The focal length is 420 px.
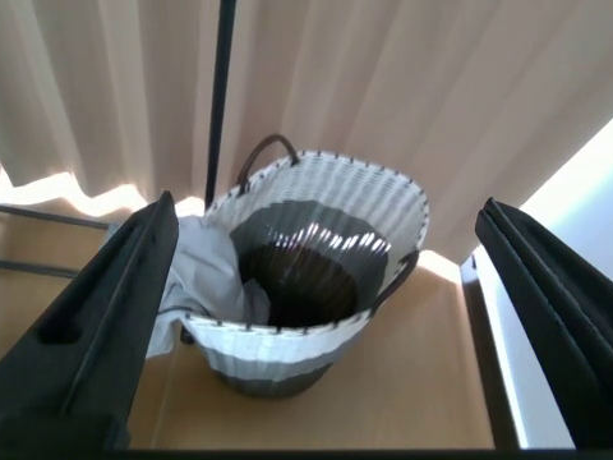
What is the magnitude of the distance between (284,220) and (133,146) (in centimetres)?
43.1

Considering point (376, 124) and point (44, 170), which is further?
point (44, 170)

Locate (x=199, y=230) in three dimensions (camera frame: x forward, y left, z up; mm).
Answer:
(651, 165, -1)

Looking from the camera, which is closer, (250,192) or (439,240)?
(250,192)

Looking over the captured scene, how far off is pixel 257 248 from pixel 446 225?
56.9 centimetres

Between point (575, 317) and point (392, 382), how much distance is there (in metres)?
1.040

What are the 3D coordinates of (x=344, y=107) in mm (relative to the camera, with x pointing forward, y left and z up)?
(913, -85, 266)

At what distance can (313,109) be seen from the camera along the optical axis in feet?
3.022

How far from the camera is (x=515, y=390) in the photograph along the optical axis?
1060mm

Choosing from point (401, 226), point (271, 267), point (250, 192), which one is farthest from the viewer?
point (271, 267)

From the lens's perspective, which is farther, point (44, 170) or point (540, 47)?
point (44, 170)

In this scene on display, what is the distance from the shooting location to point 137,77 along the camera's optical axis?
857 mm

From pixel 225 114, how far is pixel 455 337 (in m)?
0.901

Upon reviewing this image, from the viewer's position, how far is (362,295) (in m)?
0.989

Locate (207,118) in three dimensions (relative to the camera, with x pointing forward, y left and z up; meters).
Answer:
(0.977, 0.230, 0.262)

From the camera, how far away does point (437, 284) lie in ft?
4.329

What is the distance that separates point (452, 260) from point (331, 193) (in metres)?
0.613

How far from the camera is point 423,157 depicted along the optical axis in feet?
3.339

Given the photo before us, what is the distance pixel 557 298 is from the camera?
138 millimetres

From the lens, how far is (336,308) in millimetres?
1055

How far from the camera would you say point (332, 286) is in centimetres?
107.5

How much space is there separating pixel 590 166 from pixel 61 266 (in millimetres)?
1295

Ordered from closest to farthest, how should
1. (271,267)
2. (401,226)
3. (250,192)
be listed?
1. (250,192)
2. (401,226)
3. (271,267)
